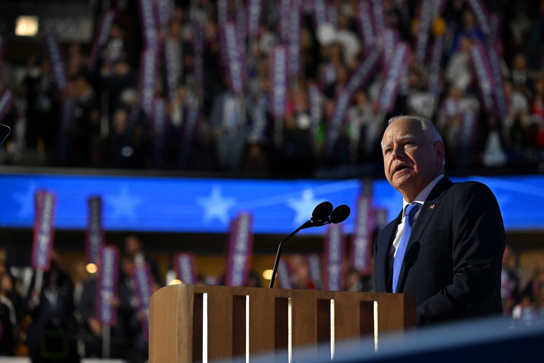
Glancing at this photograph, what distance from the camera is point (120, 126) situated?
15029mm

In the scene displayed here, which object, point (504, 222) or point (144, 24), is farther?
point (144, 24)

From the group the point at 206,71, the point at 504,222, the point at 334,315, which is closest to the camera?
the point at 334,315

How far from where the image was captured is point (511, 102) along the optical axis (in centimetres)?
1514

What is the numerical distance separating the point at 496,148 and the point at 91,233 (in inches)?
149

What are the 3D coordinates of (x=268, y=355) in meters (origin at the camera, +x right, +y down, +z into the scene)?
(-0.01, 0.30, 2.71)

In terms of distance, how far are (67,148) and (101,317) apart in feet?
6.33

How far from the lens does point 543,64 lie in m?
15.7

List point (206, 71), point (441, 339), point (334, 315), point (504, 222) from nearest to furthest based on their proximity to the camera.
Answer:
1. point (441, 339)
2. point (334, 315)
3. point (504, 222)
4. point (206, 71)

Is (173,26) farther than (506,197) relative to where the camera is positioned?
Yes

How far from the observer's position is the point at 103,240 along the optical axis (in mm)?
14568

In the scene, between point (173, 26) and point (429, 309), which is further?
point (173, 26)

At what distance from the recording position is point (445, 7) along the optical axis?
17.3 meters

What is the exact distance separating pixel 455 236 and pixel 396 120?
60 centimetres

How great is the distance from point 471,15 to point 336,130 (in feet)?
8.25

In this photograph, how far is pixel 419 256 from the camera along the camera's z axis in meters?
3.77

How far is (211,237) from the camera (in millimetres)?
14749

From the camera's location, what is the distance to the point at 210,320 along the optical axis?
311cm

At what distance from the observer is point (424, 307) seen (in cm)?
340

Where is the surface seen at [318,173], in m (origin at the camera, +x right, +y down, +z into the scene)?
(0.43, -0.07, 14.80)

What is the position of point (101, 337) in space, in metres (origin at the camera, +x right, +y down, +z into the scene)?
(-1.49, 1.36, 13.82)

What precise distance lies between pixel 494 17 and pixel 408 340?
15.7 meters

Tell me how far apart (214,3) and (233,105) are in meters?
2.61
